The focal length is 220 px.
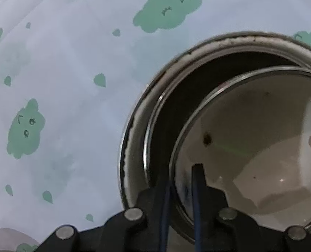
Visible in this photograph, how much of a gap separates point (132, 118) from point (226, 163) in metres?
0.07

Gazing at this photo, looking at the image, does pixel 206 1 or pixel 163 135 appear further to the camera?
pixel 206 1

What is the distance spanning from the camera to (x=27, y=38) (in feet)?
0.67

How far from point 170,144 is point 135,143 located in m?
0.02

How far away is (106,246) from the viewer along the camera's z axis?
65 mm

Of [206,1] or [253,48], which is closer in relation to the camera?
[253,48]

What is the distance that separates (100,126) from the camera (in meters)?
0.19

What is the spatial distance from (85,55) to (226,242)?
18.8 centimetres

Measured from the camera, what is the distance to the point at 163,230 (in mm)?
77

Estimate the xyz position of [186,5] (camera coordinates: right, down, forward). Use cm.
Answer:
(2.6, -11.0, 18.1)

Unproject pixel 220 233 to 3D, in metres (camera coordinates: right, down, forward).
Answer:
(0.022, 0.039, 0.072)

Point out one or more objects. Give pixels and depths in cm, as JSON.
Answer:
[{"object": "white enamel bowl", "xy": [265, 142], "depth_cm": 13.8}]

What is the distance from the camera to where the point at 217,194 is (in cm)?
9.3

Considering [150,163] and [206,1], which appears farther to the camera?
[206,1]

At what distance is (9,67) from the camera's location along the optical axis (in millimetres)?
208

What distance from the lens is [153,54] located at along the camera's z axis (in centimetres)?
18.5

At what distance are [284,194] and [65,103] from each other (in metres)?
0.20

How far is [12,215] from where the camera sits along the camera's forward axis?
0.21m
